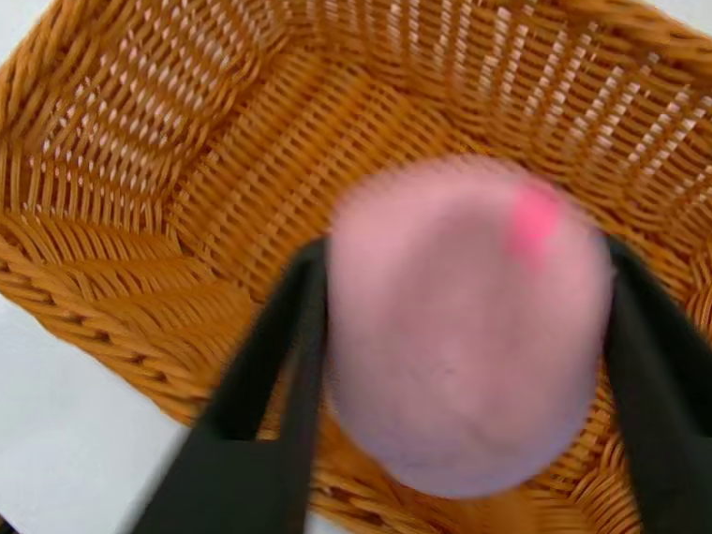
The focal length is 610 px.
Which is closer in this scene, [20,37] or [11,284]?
[11,284]

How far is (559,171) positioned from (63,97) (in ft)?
0.750

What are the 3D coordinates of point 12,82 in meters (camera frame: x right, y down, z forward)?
(-0.130, -0.070, 0.240)

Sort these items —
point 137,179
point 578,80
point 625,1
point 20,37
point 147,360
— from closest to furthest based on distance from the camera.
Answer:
point 147,360 → point 625,1 → point 578,80 → point 137,179 → point 20,37

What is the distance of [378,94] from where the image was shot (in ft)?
1.073

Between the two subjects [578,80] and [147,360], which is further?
[578,80]

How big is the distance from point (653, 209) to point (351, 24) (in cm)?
17.7

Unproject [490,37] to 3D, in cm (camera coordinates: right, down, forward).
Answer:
(6.1, -10.4, 27.1)

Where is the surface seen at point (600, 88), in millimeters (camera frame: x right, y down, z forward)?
(106, -77, 255)

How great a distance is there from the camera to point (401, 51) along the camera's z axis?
30.7 centimetres

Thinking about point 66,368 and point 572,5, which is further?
point 66,368

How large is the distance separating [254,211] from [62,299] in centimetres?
12.5

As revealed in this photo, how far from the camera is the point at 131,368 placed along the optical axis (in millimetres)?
199

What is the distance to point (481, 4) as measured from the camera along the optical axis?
26.2 cm

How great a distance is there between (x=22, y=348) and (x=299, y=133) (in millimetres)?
185

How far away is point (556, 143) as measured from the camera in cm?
29.0

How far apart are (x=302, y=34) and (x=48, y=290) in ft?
0.644

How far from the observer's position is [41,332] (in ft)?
1.084

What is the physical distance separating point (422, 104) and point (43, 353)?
0.782ft

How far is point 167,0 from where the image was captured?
0.279 m

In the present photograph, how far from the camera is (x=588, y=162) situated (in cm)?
28.5

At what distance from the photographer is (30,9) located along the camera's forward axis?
39.8 cm

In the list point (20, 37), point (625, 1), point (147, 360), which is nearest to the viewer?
point (147, 360)
